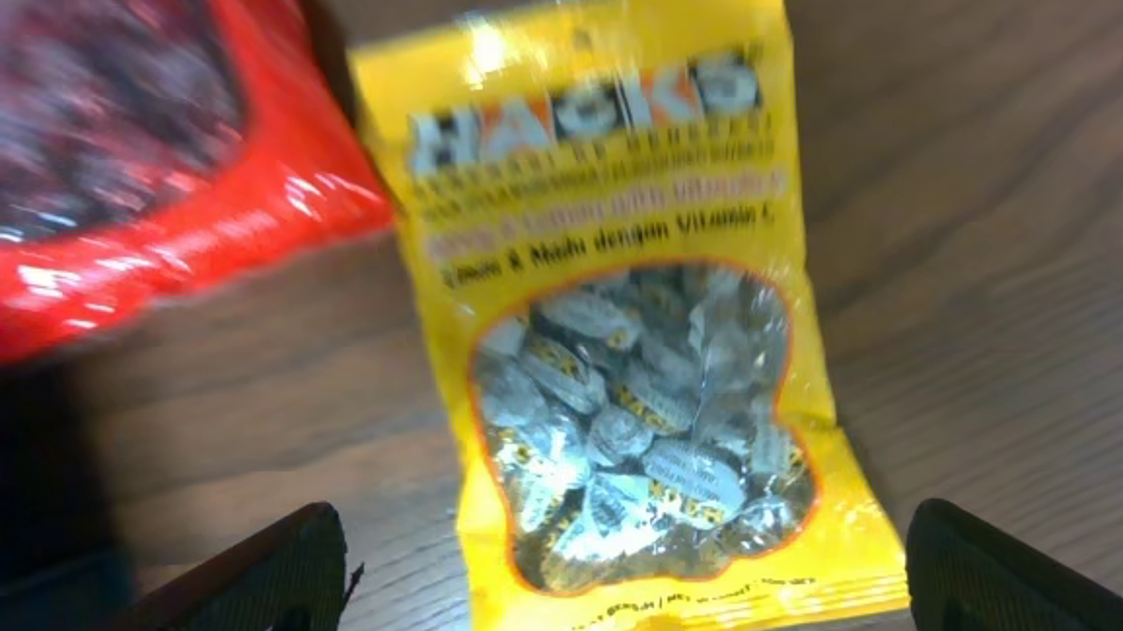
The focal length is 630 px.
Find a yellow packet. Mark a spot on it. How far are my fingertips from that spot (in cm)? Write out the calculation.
Where the fingertips would meet: at (615, 552), depth ~ 9.5 cm
Yellow packet: at (580, 117), depth ~ 15.6 cm
Forward = object depth - fingertip depth = 15.6 - 9.5 = 6.1 cm
Right of the fingertips ~ -0.9 cm
Down from the fingertips ~ -8.5 cm
Distance = sqrt(forward**2 + right**2 + down**2) = sqrt(6.1**2 + (-0.9)**2 + (-8.5)**2) = 10.5 cm
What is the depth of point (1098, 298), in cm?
17.9
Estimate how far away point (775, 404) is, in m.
0.162
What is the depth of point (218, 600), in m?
0.068
